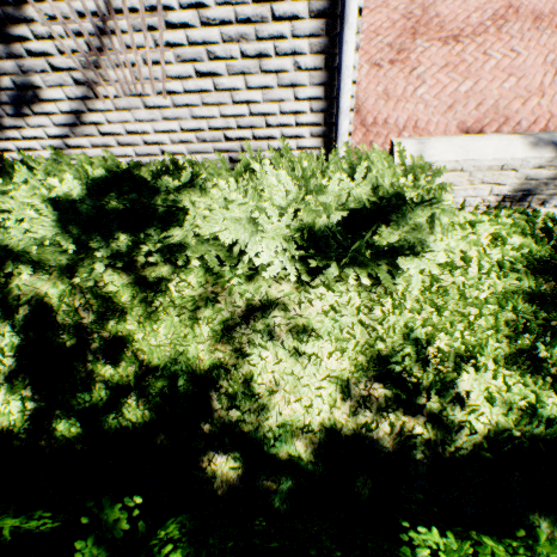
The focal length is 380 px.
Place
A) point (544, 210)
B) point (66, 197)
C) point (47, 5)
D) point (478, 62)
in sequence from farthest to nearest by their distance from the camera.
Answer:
point (478, 62), point (544, 210), point (66, 197), point (47, 5)

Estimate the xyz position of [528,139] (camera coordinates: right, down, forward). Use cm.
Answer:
(221, -123, 345)

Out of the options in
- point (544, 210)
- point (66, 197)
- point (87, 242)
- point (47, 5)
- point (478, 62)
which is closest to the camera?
point (47, 5)

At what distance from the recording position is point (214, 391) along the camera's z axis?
3.30m

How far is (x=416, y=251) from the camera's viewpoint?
3.26m

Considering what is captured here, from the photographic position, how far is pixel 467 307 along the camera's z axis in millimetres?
3500

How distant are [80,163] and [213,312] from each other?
1798 mm

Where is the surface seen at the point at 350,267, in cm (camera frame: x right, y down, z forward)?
(63, -10, 336)

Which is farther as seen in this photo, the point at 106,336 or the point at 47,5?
the point at 106,336

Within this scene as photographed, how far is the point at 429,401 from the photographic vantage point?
126 inches

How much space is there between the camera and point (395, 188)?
10.3ft

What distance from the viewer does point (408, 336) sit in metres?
3.36

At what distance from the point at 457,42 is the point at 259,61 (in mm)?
4159

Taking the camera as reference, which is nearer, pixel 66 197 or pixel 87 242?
pixel 66 197

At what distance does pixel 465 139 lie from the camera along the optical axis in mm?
3520

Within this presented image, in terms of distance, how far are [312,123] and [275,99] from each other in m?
0.38

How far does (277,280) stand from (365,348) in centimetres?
99

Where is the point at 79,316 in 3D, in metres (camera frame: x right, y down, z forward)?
(-1.85, 0.35, 3.50)

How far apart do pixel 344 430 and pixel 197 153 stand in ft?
9.36

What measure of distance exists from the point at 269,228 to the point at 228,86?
3.88ft

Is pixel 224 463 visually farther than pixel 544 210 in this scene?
No

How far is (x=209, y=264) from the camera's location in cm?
343

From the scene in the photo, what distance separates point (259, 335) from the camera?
11.3 feet
